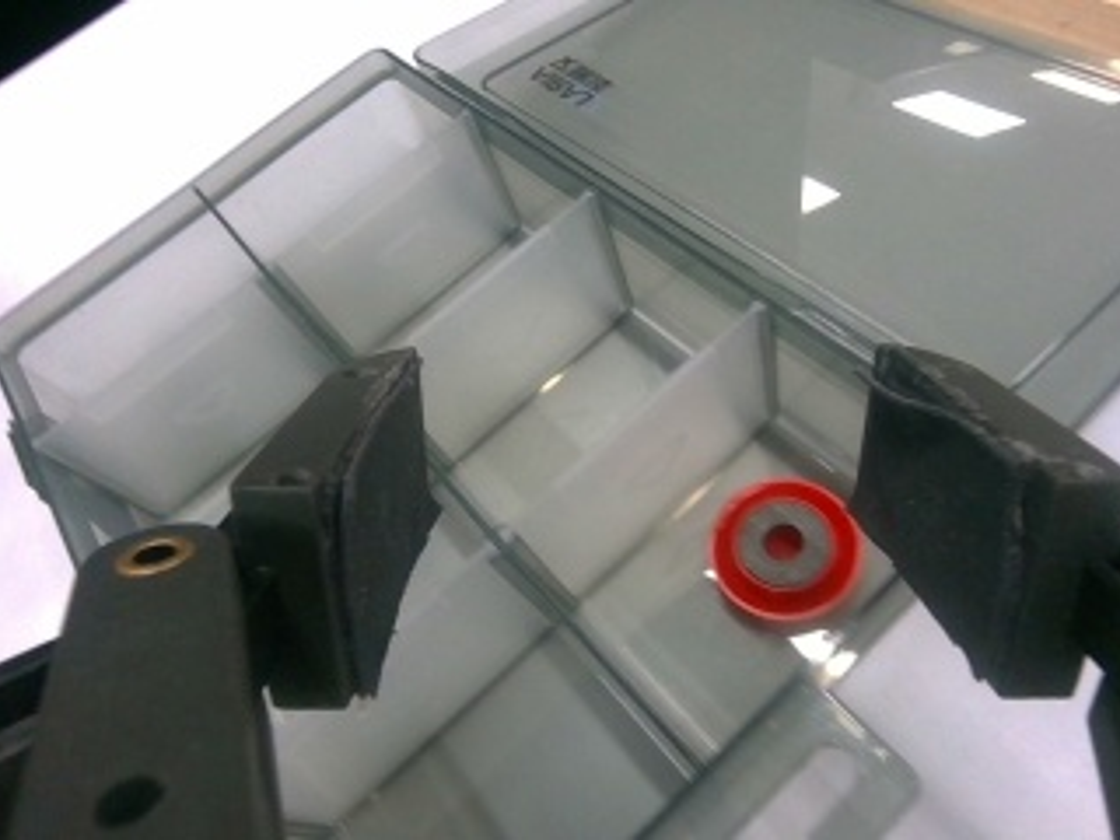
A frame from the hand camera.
From the camera, which is not to the right of the other, the lid seen at [964, 190] or the red disc seen at [785, 551]? the red disc
Splitting the image with a vertical line between the lid seen at [964, 190] and the red disc seen at [785, 551], is the lid seen at [964, 190] in the left or right part? right
If pixel rows were numbered from the bottom of the photo upward, which of the red disc seen at [785, 551] or the lid seen at [964, 190] would sit on a higher-numbered row? the lid
